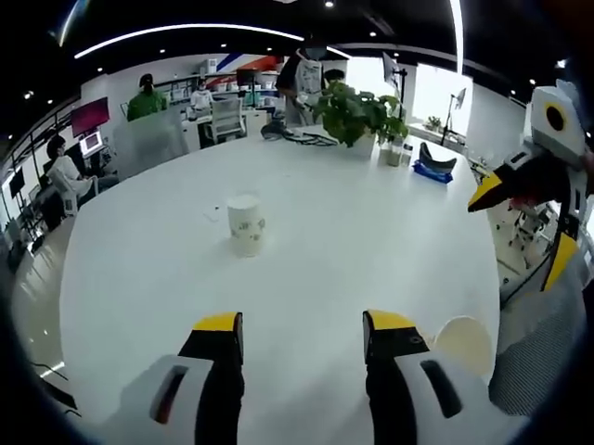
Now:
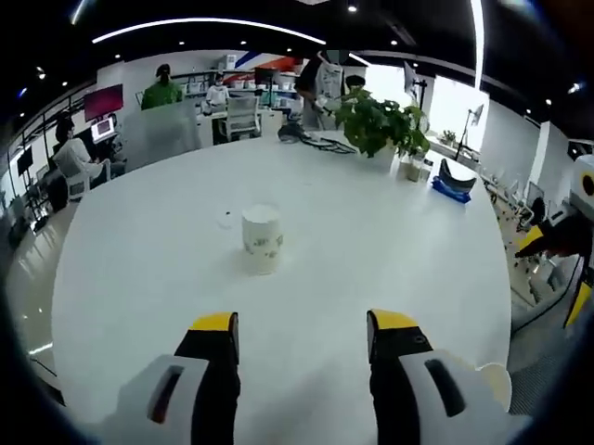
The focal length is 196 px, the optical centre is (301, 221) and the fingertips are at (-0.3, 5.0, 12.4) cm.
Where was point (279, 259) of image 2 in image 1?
[263, 241]
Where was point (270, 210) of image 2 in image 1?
[253, 199]
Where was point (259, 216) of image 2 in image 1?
[242, 204]
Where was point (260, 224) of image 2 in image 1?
[243, 210]
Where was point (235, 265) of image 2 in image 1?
[224, 253]
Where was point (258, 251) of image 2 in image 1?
[243, 235]
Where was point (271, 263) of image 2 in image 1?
[255, 246]
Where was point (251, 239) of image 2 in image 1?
[237, 224]
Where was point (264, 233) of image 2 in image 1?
[247, 217]
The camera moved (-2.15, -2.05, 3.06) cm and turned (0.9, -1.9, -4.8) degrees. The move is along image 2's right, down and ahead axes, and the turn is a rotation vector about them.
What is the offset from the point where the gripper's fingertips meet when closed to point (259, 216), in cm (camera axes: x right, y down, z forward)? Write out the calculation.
Match in image 1: (242, 204)
Lens distortion: too large to triangulate
Depth by eye ≈ 24.6 cm
Right of the camera = (x − centre x) × depth ÷ focal length = (259 − 301) × 24.6 ÷ 196 = -5.3 cm
Down from the camera = (y − centre y) × depth ÷ focal length = (216 − 221) × 24.6 ÷ 196 = -0.6 cm
From the fingertips = (right, down, depth) − fingertips = (-5.3, -0.6, 24.6) − (-0.3, 5.0, 12.4) = (-5.0, -5.6, 12.2) cm
Between the fingers? no
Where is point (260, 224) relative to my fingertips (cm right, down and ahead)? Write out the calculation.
Match in image 1: (243, 210)
Lens distortion: too large to triangulate
Depth by eye ≈ 23.6 cm
Right of the camera ≈ -5.1 cm
Down from the camera ≈ 0.4 cm
From the fingertips = (right, down, depth) − fingertips = (-5.1, 0.4, 23.6) − (-0.3, 5.0, 12.4) = (-4.8, -4.6, 11.2) cm
Between the fingers? no
